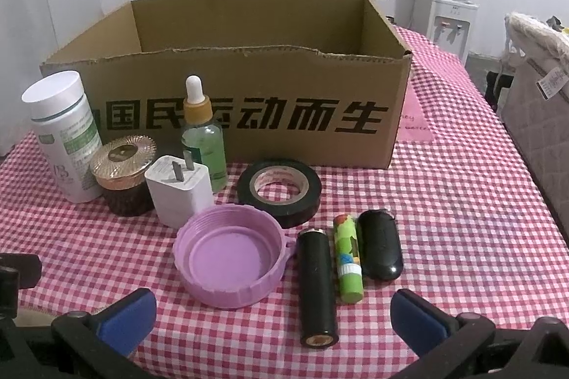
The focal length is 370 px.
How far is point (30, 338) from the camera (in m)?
0.072
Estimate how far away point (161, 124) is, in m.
0.299
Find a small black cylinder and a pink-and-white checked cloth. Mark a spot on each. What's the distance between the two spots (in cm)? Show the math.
Small black cylinder: pixel (314, 262), depth ≈ 23.0 cm
Pink-and-white checked cloth: pixel (484, 246), depth ≈ 25.6 cm
Difference in the image plane ≈ 14.1 cm
Depth difference = 25.6 − 23.0 = 2.6 cm
Straight-line distance = √(difference in the image plane² + depth difference²) = √(14.1² + 2.6²) = 14.3 cm
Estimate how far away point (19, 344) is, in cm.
6.4
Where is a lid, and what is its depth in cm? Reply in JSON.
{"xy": [120, 164], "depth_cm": 26.6}
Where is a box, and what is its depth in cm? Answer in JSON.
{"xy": [304, 75], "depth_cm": 25.7}
